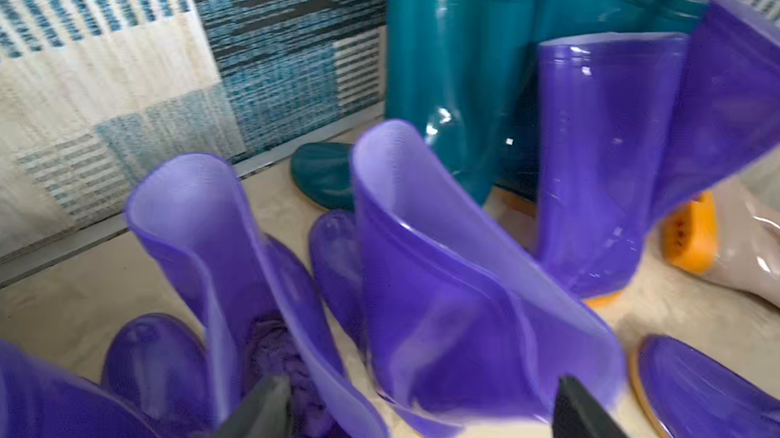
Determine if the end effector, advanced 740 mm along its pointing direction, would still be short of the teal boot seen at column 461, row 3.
no
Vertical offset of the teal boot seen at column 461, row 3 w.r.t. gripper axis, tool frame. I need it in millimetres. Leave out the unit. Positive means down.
-49
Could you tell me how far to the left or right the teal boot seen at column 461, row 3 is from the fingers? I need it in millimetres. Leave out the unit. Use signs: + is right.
33
